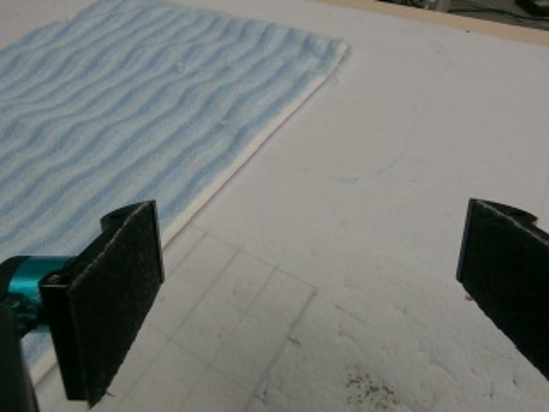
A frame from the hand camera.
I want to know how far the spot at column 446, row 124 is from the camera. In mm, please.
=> around 221 millimeters
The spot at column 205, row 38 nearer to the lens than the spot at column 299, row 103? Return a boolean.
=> false
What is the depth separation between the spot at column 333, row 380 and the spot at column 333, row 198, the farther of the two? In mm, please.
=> around 56 millimeters
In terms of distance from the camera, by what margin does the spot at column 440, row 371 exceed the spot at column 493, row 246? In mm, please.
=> around 46 millimeters
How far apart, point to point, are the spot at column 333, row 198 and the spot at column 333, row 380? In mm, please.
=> around 86 millimeters
